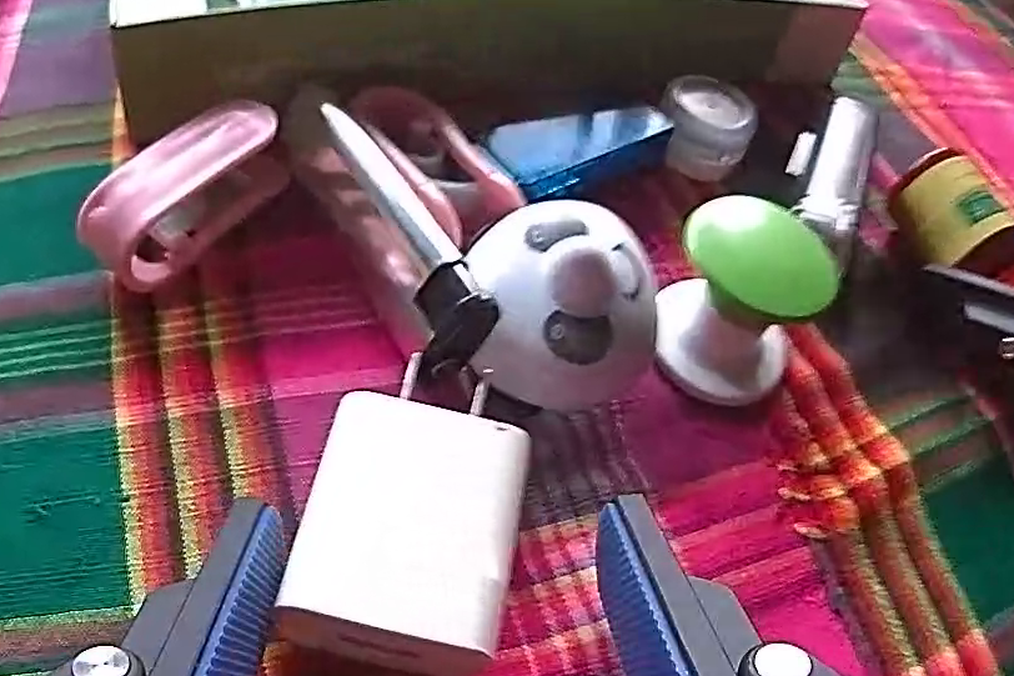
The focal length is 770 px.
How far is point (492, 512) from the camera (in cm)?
10.9
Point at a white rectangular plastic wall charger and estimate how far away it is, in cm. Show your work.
Position in the image: (400, 559)
Opposite edges: (304, 512), (512, 558)
Apparent size = sqrt((512 - 304)**2 + (558 - 512)**2) = 213 px
True size ~ 3.0 cm
Depth = focal length * true size / apparent size = 770 * 3.0 / 213 = 10.8 cm
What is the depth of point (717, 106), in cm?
19.6
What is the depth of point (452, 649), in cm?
9.8
